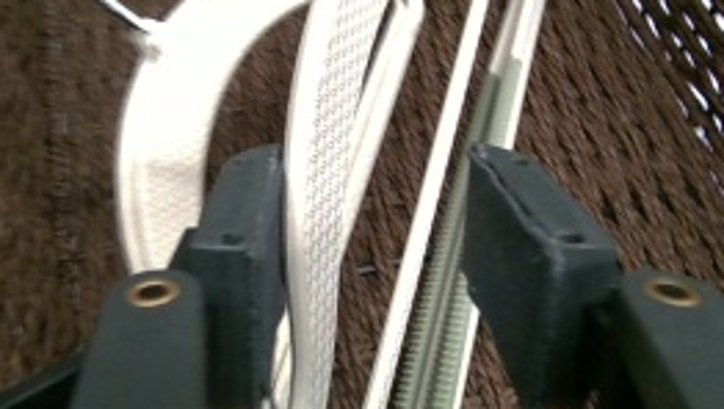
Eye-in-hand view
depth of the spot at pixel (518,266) About 83 millimeters from the camera.
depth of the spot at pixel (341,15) About 95 millimeters from the camera.
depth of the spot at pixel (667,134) About 250 millimeters from the camera.
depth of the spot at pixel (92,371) About 58 millimeters from the camera.
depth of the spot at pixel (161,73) About 149 millimeters from the camera.
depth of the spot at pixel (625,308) About 71 millimeters from the camera.
